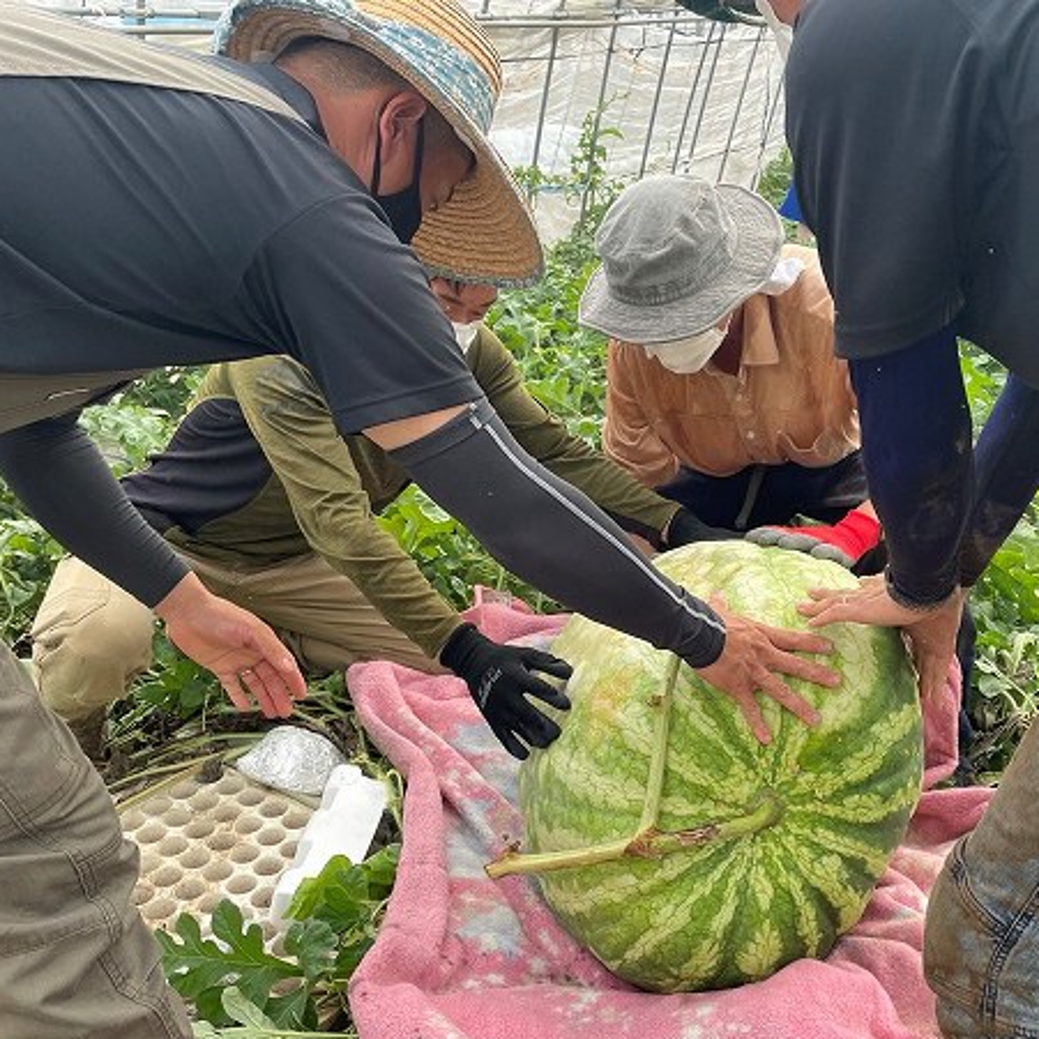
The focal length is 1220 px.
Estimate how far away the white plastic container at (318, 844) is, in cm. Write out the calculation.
Edges: (356, 766), (276, 929)
Real size ≈ 41.1 cm
Apparent size = sqrt((356 - 276)^2 + (929 - 766)^2) = 182 px
Distance = focal length * real size / apparent size = 1220 * 41.1 / 182 = 275.5 cm
